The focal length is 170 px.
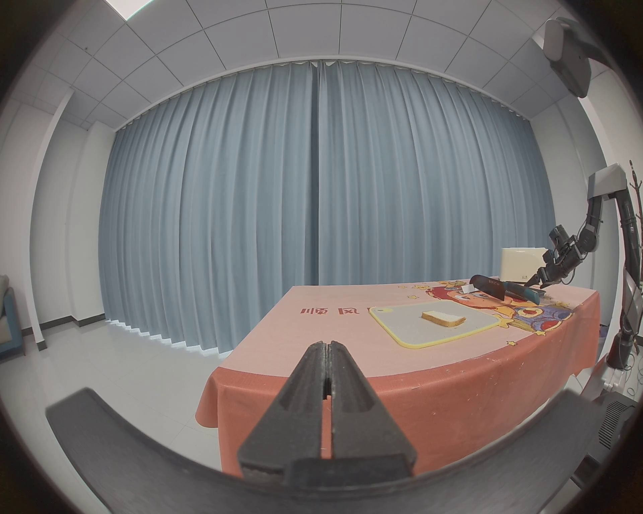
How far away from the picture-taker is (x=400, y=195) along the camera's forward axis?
1.203 meters

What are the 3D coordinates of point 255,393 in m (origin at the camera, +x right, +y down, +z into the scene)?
(-0.073, 0.152, 0.156)

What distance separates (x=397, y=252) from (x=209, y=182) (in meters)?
1.620

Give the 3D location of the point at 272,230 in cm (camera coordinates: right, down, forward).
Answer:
(-36.1, -19.6, 124.9)

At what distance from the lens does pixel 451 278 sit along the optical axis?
1.245m

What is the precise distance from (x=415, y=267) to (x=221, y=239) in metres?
1.525

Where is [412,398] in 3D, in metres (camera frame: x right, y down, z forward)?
(0.100, 0.157, 0.147)

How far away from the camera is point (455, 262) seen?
4.095ft

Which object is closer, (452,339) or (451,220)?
(452,339)

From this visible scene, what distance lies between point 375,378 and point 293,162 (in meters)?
1.372

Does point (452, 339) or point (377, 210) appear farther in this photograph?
point (377, 210)

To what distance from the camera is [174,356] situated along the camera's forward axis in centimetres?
113.2

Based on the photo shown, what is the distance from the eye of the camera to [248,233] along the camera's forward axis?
126.6 cm

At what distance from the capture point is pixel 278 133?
121.2cm

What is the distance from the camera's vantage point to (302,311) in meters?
0.430

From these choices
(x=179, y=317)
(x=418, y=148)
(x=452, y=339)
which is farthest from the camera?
(x=179, y=317)

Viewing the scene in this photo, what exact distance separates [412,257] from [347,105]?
54.01 inches

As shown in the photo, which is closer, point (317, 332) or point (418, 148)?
point (317, 332)

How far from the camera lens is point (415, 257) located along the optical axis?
48.16 inches

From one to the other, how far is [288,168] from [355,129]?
642 millimetres

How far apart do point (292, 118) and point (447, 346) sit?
168.3 cm

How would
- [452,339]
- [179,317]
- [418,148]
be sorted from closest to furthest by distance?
[452,339] → [418,148] → [179,317]

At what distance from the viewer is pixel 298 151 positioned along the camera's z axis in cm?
120.7
